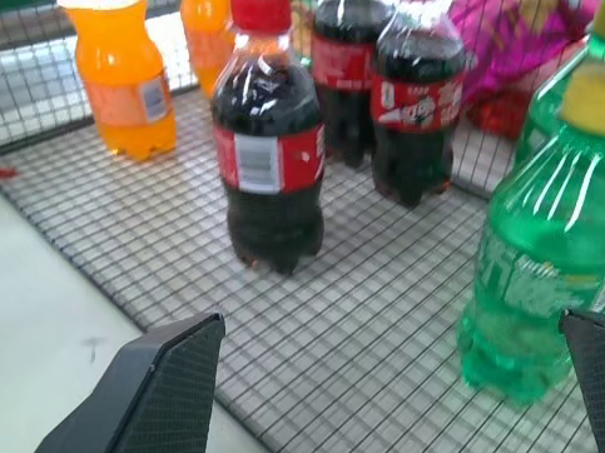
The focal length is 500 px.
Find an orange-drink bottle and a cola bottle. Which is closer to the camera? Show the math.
Orange-drink bottle: pixel (120, 63), depth ~ 35.8 cm
Cola bottle: pixel (416, 103), depth ~ 31.8 cm
Depths: 31.8 < 35.8
Answer: cola bottle
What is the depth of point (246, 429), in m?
0.246
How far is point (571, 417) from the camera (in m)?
0.260
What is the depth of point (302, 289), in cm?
31.5
